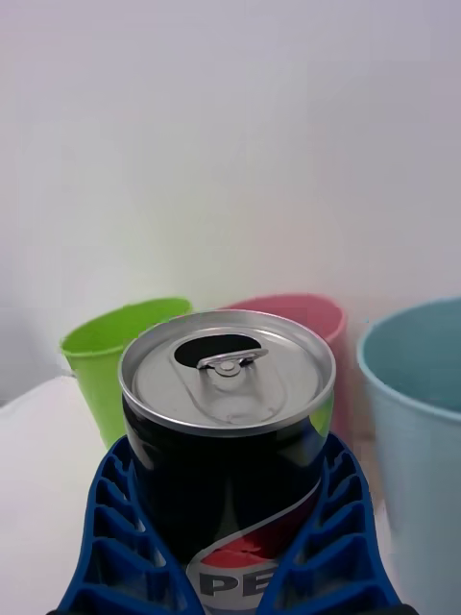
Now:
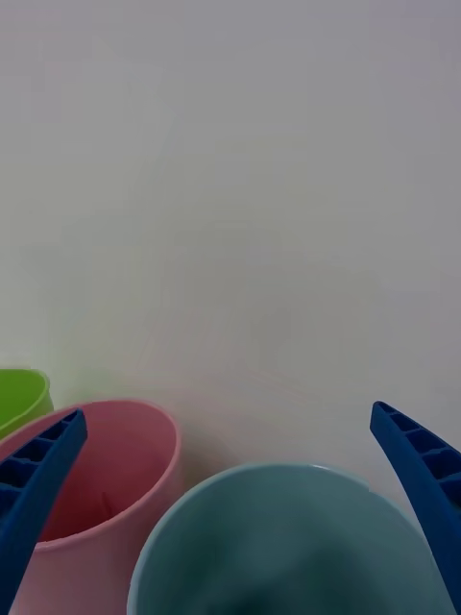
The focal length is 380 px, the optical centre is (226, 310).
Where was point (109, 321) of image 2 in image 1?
[236, 233]
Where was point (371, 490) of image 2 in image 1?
out of view
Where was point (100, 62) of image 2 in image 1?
out of view
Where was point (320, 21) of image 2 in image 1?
out of view
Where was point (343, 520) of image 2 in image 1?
out of view
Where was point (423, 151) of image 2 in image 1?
out of view
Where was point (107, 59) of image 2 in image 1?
out of view
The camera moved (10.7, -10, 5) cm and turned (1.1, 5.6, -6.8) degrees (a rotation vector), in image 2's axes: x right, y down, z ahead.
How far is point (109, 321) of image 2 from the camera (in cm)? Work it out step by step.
Same point in image 1: (236, 233)
Lens distortion: small
With the camera's turn undone = (236, 233) rotated by (-1.1, -5.6, 6.8) degrees = (208, 240)
Disparity in x = 208 − 109 = 99 px
Pixels from centre = 208 − 226 = -18 px
Depth = (focal length × move right − pixels from centre × move ahead) ÷ disparity = (380 × 10.7 − (-18) × 5) ÷ 99 = (4066 − (-90)) ÷ 99 = 4156 ÷ 99 = 42.0 cm
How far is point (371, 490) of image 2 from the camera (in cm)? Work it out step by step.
Same point in image 1: out of view, so can't triangulate
Depth ≈ 23.5 cm
